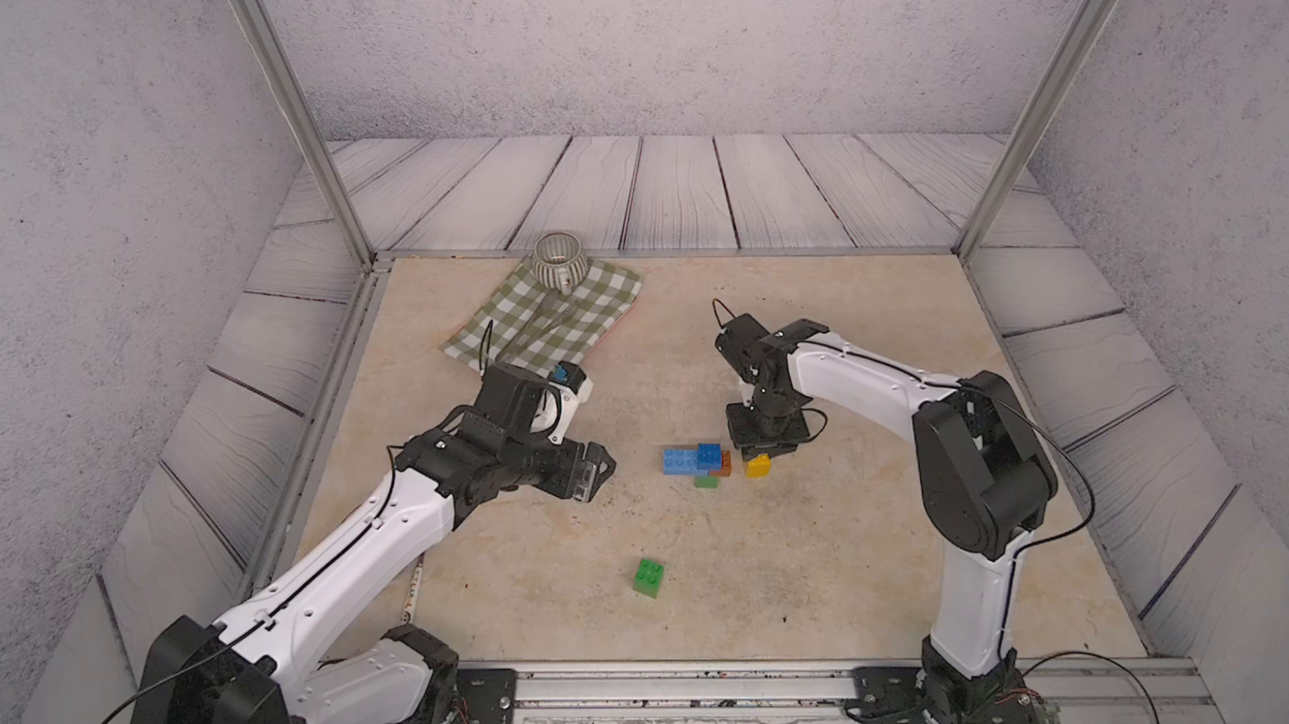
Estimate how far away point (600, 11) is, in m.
0.925
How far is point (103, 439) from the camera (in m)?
0.651
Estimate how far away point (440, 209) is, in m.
1.199
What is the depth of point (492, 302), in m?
1.141
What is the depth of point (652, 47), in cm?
96.3
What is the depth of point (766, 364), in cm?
71.1
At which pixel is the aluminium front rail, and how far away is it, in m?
(598, 711), 0.751 m
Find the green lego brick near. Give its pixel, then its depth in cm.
(648, 576), 81.2 cm
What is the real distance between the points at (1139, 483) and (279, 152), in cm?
133.4
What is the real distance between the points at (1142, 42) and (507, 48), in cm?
87.4
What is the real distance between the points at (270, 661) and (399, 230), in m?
0.928
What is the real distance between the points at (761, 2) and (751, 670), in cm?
89.8
